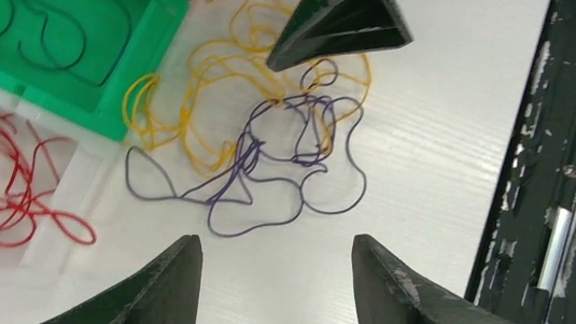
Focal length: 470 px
Operator: Suppose you drive the end effector forward by 14 cm. Would you still come up short of the green tray at (31, 2)? Write 1 for yes and 0 for no.
Robot: 1
Operator: Sideways distance, fingertips to the green tray at (31, 2)?
Robot: 19.6 cm left.
